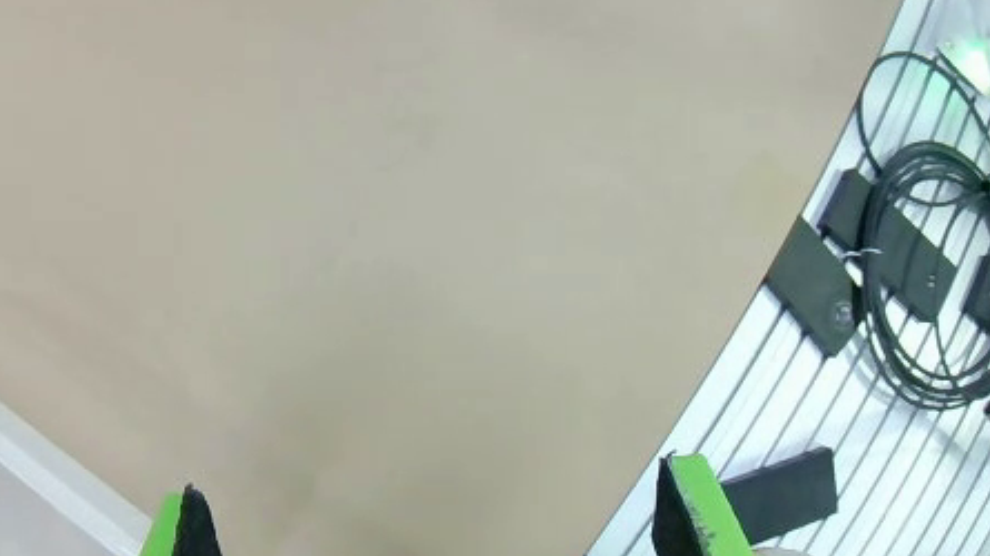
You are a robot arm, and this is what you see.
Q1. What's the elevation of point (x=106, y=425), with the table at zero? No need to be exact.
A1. ~0 mm

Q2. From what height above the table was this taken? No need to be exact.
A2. ~452 mm

